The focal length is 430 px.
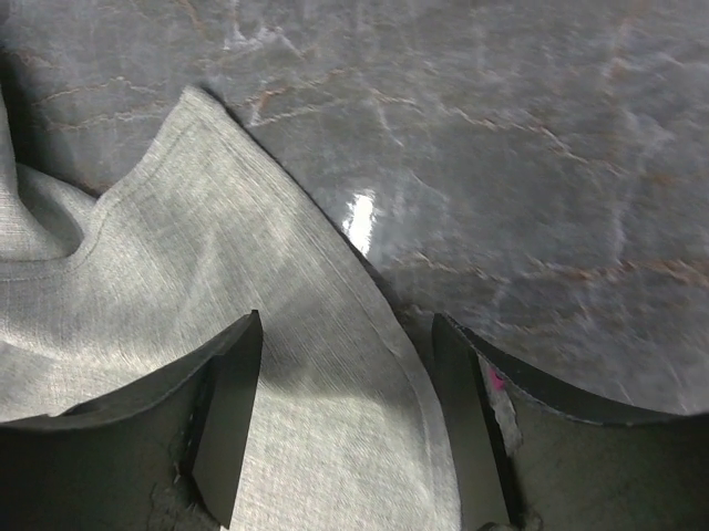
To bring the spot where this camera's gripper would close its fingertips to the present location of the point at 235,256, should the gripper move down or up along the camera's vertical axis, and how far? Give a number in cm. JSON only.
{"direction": "up", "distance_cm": 2.5}

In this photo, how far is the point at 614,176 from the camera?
0.423ft

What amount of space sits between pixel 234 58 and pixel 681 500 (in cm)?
18.8

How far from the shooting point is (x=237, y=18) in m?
0.171

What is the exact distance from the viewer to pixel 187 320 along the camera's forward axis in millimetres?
180

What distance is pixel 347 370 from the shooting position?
0.541 feet

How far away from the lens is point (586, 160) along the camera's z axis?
0.131 meters

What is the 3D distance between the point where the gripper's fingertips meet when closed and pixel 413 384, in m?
0.035

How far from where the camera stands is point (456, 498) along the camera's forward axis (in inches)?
6.39

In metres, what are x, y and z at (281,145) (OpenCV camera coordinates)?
(-0.028, -0.048, 0.171)

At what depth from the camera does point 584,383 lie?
0.140 metres

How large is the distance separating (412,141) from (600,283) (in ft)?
0.252

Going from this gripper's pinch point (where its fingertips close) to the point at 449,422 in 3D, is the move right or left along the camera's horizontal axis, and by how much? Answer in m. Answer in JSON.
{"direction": "right", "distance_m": 0.031}

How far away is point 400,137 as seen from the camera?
0.499 feet

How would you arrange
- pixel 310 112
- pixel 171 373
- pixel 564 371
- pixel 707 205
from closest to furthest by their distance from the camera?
1. pixel 171 373
2. pixel 707 205
3. pixel 564 371
4. pixel 310 112

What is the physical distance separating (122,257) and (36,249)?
0.046m

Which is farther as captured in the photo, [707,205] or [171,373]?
[707,205]

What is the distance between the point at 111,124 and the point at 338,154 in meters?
0.120

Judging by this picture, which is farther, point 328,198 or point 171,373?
point 328,198

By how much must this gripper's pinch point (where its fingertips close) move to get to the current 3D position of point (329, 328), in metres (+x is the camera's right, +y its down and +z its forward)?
(-0.007, 0.003, 0.018)

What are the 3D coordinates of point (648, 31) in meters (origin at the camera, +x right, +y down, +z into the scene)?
(0.084, -0.067, 0.121)

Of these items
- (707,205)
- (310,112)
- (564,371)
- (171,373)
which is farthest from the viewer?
(310,112)

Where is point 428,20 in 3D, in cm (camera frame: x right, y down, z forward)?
(2.5, -8.2, 14.3)

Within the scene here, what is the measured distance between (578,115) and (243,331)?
121 mm

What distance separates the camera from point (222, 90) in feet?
0.584

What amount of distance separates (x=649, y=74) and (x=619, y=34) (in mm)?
14

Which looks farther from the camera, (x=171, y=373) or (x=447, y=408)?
(x=447, y=408)
